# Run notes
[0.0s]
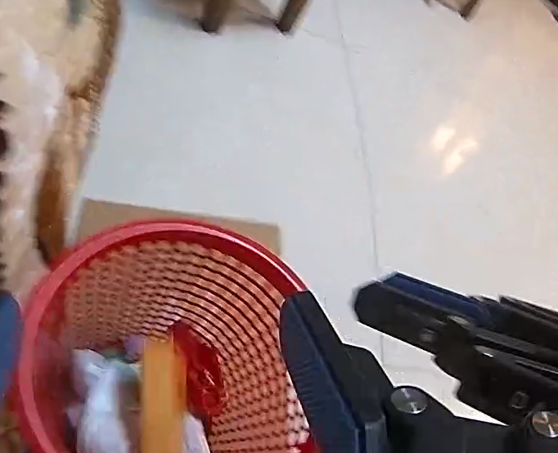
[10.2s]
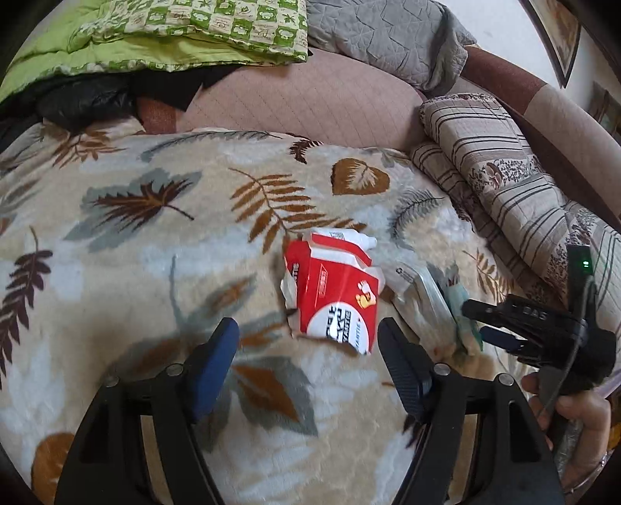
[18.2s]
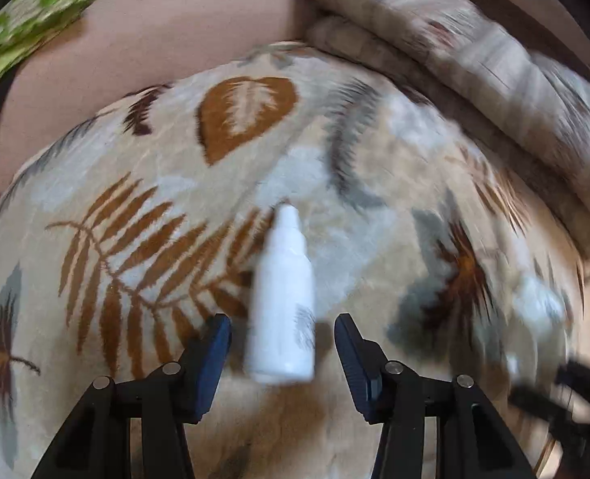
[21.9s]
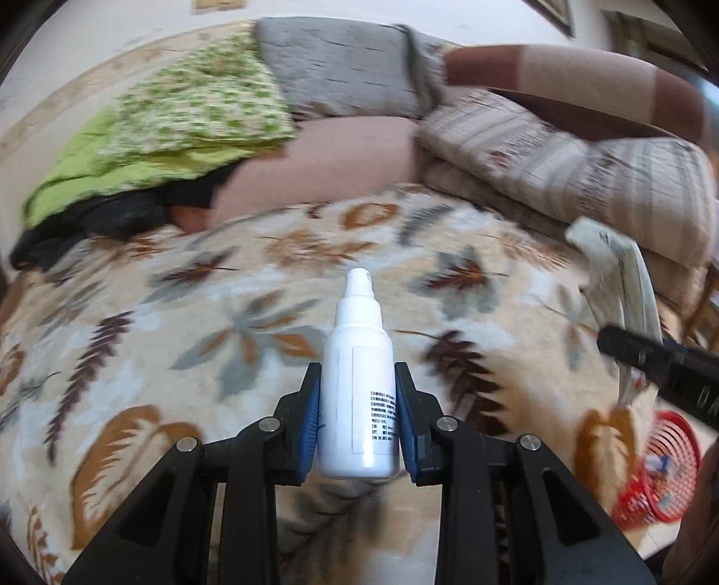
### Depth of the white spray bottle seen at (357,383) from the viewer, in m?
approx. 0.093 m

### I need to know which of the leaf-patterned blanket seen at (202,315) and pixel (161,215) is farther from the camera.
pixel (161,215)

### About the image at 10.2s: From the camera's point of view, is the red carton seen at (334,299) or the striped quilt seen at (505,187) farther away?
the striped quilt

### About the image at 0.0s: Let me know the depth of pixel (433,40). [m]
approx. 1.476 m

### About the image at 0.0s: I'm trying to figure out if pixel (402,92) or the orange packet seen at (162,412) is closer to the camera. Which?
the orange packet seen at (162,412)

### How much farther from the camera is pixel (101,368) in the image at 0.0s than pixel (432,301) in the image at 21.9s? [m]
0.098 m

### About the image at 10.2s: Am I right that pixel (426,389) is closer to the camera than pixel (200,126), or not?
yes

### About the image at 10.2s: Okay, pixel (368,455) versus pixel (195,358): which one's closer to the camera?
pixel (195,358)

